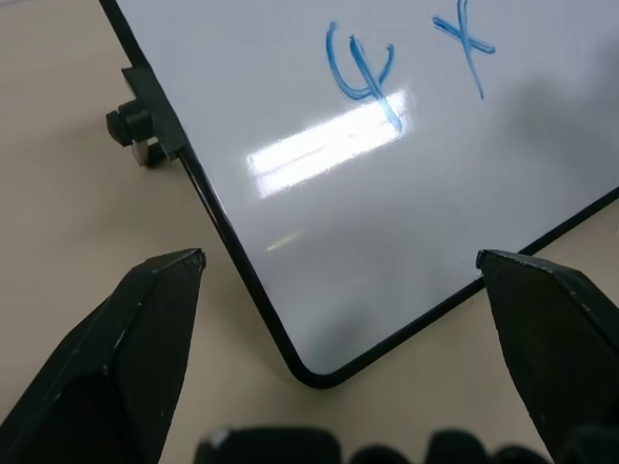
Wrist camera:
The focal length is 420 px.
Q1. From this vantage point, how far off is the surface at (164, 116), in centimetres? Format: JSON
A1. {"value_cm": 13.8}

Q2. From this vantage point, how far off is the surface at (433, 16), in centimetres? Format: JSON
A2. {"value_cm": 17.4}

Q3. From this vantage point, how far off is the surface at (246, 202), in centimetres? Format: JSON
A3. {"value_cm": 14.6}

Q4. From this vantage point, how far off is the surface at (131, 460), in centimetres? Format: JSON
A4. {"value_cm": 6.8}

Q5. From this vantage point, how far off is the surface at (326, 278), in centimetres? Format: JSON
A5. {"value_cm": 15.0}

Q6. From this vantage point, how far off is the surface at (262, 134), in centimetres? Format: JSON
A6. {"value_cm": 14.9}

